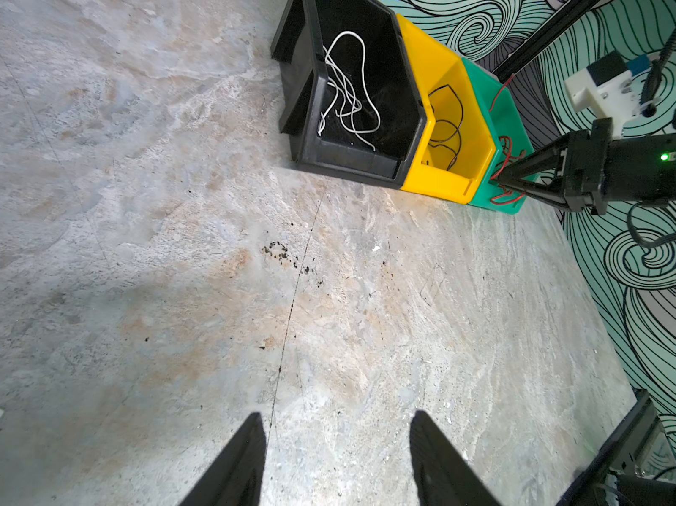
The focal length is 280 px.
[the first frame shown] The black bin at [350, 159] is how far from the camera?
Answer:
about 0.263m
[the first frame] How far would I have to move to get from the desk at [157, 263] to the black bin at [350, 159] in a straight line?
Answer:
about 0.173m
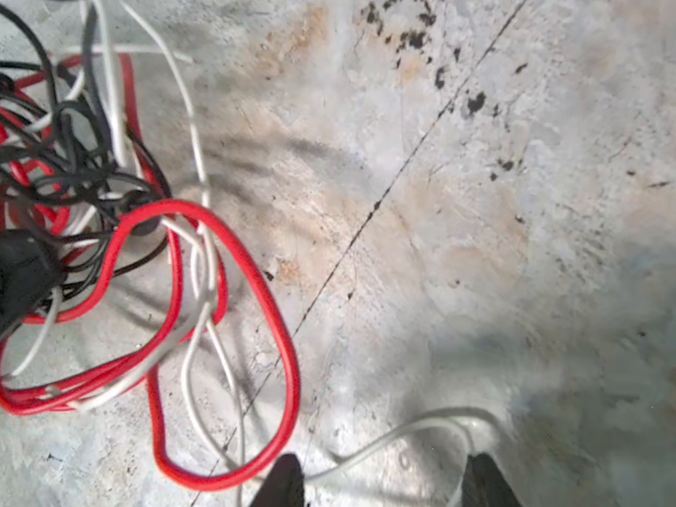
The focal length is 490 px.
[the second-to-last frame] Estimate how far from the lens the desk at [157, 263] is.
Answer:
about 0.186m
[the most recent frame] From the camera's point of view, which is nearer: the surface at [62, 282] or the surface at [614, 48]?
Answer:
the surface at [614, 48]
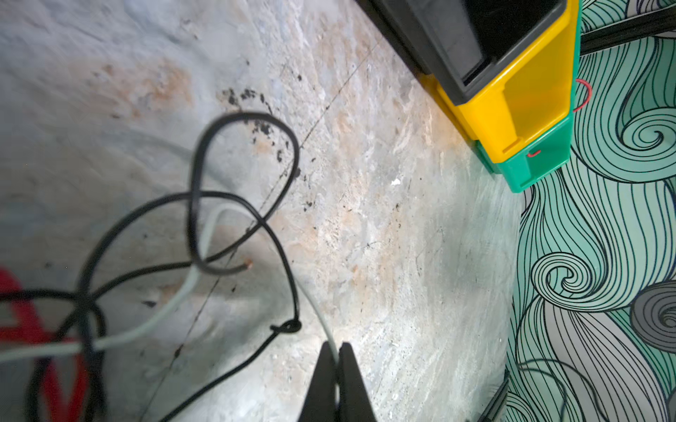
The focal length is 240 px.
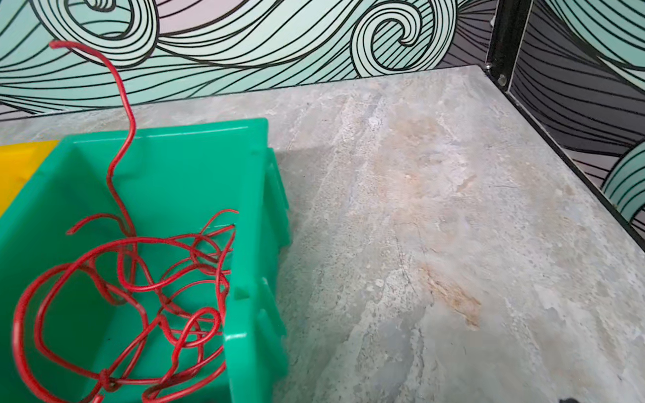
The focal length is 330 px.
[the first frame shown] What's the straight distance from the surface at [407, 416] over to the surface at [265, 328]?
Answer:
about 0.145m
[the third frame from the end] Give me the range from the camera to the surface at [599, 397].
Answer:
about 0.096m
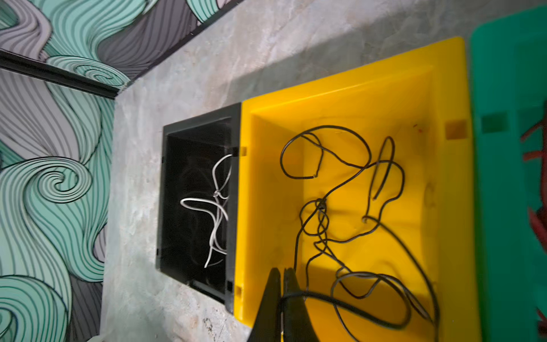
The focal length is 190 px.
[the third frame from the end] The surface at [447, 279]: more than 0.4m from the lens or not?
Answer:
no
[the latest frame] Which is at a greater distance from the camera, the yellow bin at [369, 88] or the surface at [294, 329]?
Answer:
the yellow bin at [369, 88]
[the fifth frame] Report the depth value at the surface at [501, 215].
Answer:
about 0.064m
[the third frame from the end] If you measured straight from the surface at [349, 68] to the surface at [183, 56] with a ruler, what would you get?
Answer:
about 0.082m
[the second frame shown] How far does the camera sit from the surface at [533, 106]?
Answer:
about 0.102m
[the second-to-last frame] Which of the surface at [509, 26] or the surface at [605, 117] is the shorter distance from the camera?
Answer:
the surface at [605, 117]
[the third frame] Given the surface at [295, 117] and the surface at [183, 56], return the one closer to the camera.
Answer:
the surface at [183, 56]
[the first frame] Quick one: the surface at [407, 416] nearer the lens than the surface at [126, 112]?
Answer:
no
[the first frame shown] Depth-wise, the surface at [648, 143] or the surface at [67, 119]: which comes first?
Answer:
the surface at [67, 119]
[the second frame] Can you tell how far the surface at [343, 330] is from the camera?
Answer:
about 0.127m
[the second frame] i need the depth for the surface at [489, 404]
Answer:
about 0.107m
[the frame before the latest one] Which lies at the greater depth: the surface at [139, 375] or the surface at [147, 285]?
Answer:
the surface at [147, 285]
